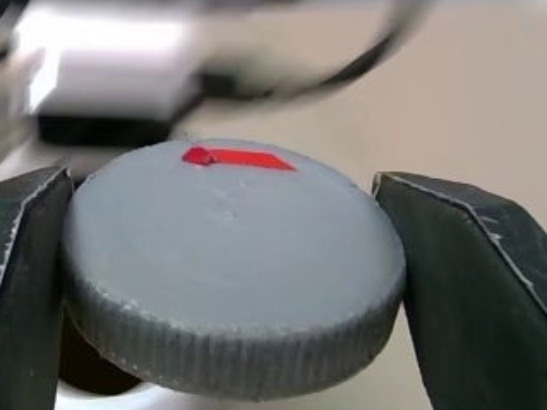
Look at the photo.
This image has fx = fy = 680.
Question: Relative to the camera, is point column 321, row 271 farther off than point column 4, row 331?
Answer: yep

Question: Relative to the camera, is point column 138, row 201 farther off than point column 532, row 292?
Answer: yep

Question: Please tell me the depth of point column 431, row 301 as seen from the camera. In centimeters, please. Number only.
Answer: 9

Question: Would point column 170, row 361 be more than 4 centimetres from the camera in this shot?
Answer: yep

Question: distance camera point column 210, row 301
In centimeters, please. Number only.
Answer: 8

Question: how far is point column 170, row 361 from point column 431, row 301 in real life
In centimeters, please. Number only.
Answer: 3

